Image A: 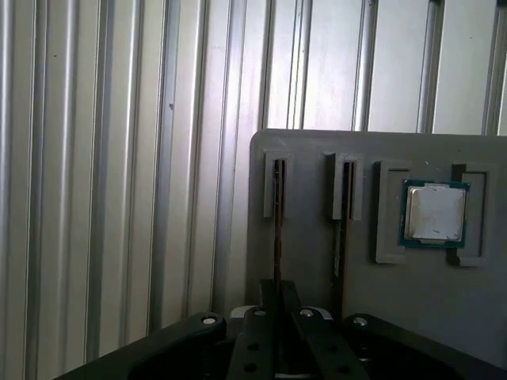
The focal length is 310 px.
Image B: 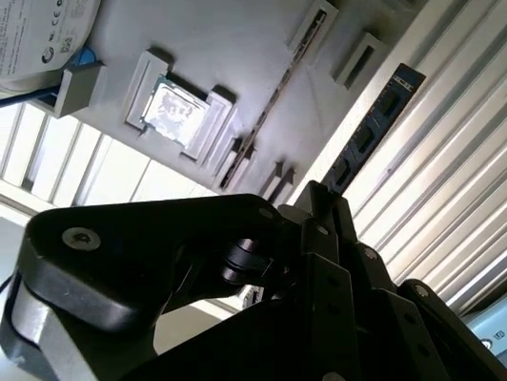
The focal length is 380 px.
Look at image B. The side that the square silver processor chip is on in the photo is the left.
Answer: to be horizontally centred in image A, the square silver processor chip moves left.
